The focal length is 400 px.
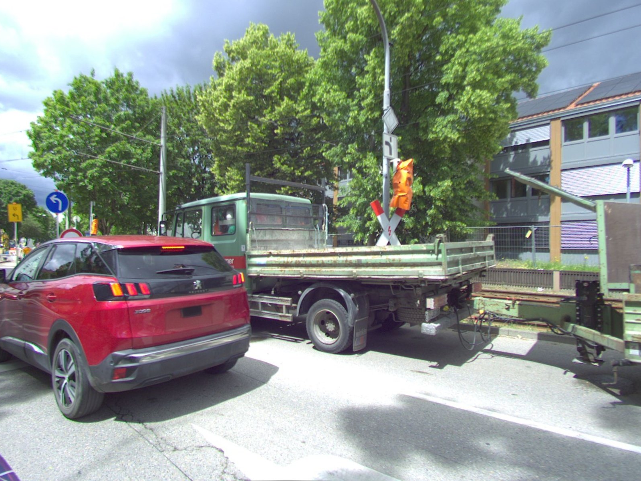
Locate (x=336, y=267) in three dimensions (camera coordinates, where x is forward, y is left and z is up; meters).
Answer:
(5.28, -0.20, -0.35)

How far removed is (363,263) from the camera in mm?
5048

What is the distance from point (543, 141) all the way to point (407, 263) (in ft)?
73.7

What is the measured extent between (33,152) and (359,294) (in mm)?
32883

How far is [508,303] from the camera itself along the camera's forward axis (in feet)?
16.7

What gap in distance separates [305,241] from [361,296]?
8.05 feet

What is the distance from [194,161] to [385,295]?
37.1m

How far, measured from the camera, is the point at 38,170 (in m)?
25.4

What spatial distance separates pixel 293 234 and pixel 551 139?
19.8 m

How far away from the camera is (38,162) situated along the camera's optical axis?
25.2m

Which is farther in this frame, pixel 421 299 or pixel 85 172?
pixel 85 172

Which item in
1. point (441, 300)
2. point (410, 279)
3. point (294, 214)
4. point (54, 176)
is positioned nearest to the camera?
point (410, 279)

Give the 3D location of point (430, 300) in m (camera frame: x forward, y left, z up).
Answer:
(4.85, -1.29, -0.69)

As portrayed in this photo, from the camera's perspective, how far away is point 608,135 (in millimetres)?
20158

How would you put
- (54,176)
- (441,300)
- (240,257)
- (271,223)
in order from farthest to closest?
(54,176), (271,223), (441,300), (240,257)

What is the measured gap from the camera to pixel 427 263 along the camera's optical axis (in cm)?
457

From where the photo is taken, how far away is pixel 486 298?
5.22m

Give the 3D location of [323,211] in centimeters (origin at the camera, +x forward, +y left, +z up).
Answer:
(798, -5, 56)

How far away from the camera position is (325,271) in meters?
5.34

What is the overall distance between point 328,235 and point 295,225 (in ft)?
2.88

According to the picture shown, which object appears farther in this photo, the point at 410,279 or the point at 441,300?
the point at 441,300

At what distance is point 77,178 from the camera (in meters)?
28.2
